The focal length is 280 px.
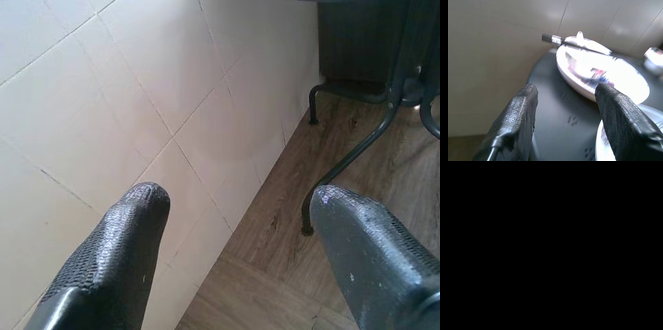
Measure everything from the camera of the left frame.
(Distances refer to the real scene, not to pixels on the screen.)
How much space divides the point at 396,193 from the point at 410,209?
5.3cm

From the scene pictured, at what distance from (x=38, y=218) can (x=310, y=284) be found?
622 millimetres

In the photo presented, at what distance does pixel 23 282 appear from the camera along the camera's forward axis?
394 mm

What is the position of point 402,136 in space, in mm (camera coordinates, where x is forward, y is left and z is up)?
(875, -573, 89)

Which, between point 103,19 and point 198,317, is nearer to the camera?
point 103,19

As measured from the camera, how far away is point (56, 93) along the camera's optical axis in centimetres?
35.9

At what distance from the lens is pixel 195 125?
1.919 feet

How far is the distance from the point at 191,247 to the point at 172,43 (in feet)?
1.578

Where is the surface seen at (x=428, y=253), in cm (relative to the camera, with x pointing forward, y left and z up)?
(6.0, -4.5, -2.0)

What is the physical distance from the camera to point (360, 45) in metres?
0.938

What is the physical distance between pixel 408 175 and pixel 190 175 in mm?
639

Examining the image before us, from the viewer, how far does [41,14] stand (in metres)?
0.322

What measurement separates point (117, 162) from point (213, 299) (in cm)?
51.1

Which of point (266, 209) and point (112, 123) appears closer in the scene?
point (112, 123)

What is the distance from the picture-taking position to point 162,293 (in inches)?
26.27

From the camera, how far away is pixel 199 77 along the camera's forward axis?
1.817 feet

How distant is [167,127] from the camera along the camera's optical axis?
20.72 inches

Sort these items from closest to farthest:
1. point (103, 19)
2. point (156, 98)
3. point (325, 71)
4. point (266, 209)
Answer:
point (103, 19)
point (156, 98)
point (266, 209)
point (325, 71)

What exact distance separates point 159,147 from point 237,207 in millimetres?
397

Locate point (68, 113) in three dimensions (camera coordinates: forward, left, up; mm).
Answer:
(377, 208, 70)

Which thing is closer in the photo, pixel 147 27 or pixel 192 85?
pixel 147 27

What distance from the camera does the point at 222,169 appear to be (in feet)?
2.372

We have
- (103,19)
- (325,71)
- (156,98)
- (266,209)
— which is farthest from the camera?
(325,71)
